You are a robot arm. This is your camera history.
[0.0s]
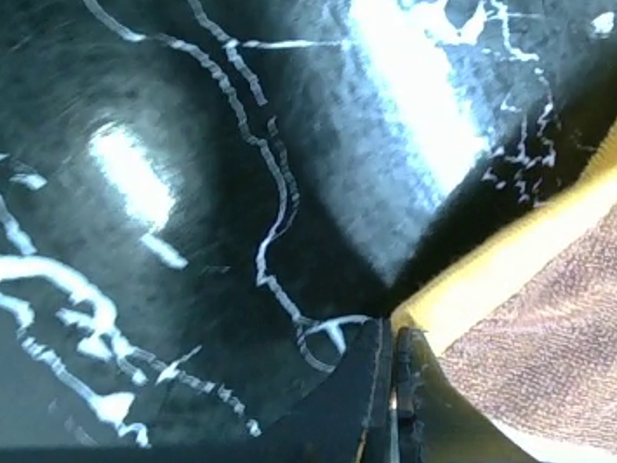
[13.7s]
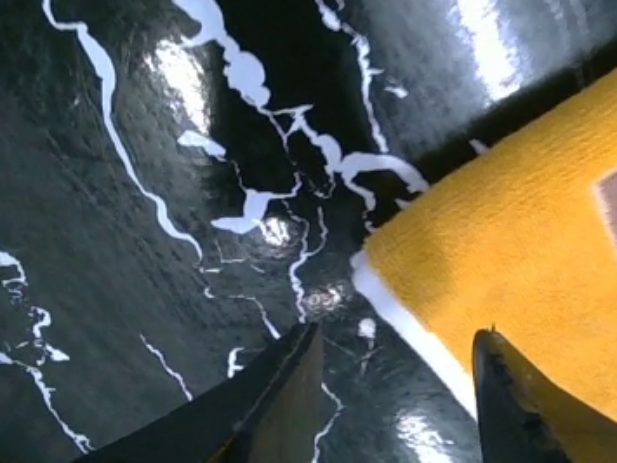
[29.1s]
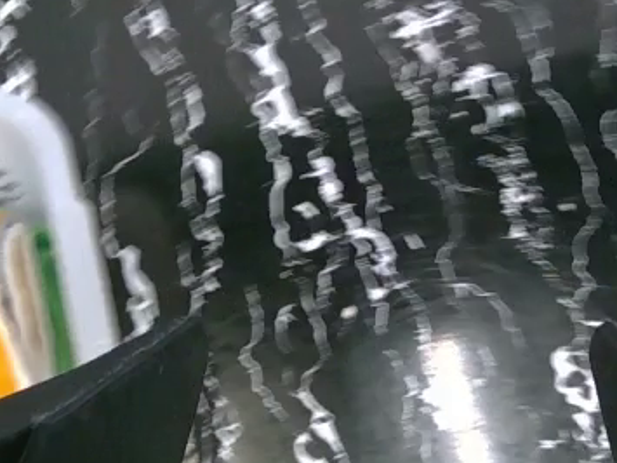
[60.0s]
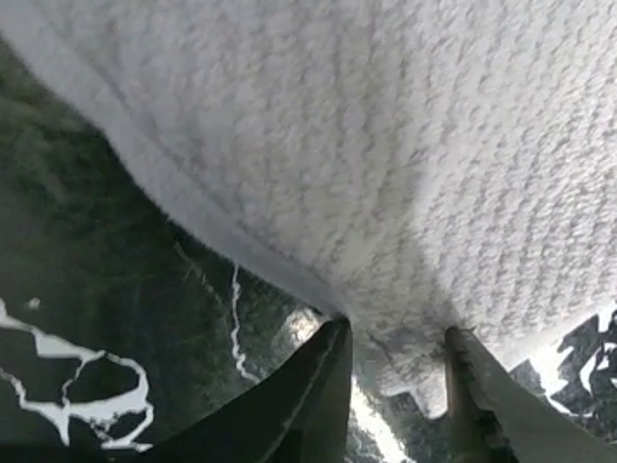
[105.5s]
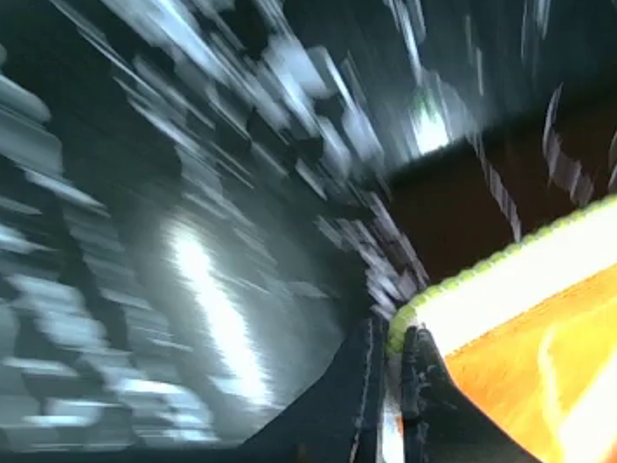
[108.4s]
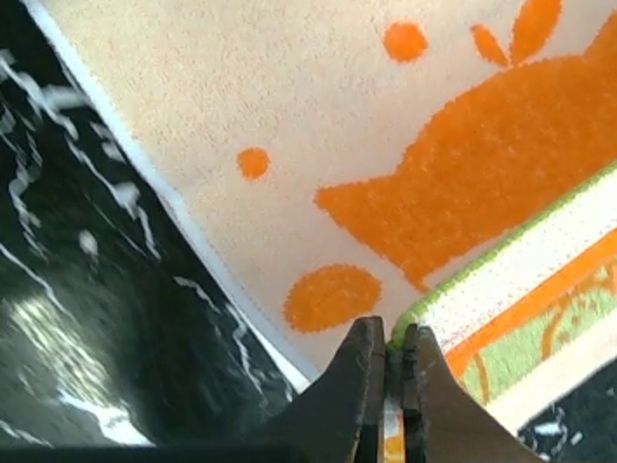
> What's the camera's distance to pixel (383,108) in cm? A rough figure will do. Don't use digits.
twenty-six centimetres
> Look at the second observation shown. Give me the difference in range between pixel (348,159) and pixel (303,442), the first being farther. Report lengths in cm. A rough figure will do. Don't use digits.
five centimetres
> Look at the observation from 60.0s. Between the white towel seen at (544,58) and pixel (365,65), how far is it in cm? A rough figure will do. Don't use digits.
three centimetres
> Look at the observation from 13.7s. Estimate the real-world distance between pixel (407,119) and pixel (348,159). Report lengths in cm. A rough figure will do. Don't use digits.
two centimetres
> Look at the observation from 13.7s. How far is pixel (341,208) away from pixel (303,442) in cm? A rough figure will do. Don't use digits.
seven centimetres
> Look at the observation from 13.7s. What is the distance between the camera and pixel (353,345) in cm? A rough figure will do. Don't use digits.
nineteen centimetres
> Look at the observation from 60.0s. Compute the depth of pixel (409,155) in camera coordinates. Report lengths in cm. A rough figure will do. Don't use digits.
thirteen centimetres
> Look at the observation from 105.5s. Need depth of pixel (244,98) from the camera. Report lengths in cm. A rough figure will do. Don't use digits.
twenty-three centimetres
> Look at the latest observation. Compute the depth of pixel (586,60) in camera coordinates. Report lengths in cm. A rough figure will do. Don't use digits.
twenty-eight centimetres
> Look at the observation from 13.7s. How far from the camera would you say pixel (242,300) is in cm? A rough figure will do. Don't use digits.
nineteen centimetres
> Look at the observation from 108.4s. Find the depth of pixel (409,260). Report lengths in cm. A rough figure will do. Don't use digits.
twenty-six centimetres
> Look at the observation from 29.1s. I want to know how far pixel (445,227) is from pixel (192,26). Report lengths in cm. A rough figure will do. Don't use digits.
twenty centimetres
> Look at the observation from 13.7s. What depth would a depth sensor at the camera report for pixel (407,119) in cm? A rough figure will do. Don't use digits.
sixteen centimetres
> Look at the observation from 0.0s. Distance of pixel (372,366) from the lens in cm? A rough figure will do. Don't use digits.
twelve centimetres
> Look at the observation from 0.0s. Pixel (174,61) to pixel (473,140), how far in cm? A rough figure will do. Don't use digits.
six centimetres
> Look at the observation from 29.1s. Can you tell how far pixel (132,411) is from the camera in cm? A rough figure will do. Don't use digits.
twelve centimetres
